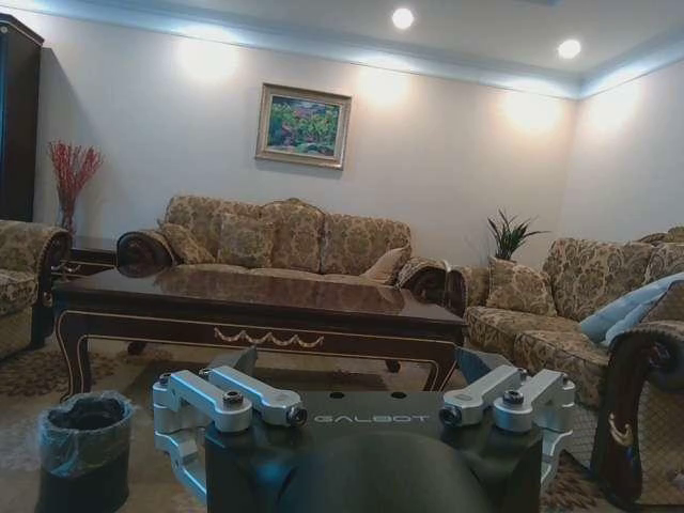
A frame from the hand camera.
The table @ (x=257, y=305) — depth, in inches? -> 67.1 in.
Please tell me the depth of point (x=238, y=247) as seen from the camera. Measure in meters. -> 3.264 m.
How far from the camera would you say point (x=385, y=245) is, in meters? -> 3.561 m.
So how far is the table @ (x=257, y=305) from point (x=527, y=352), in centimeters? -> 126.2 cm.
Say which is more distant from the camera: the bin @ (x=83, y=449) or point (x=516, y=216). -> Point (x=516, y=216).
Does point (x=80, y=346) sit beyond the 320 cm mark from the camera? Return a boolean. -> False
